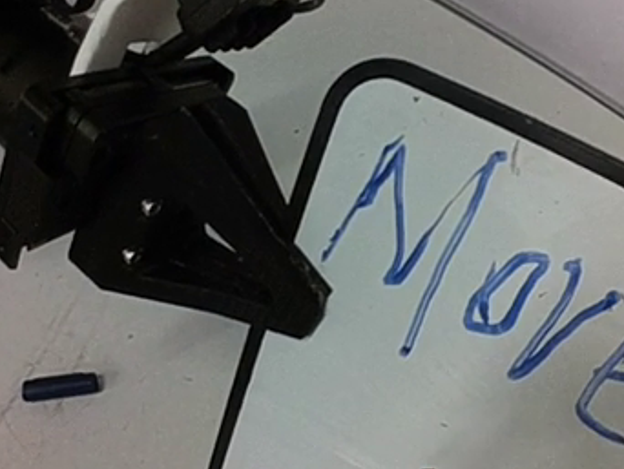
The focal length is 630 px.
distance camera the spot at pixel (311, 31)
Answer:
57.2 cm
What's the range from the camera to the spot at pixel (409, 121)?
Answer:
16.7 cm
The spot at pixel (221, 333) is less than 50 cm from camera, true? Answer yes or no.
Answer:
yes
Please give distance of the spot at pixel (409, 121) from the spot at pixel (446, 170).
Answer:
1.7 cm
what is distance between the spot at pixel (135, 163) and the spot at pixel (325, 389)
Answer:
9.6 cm
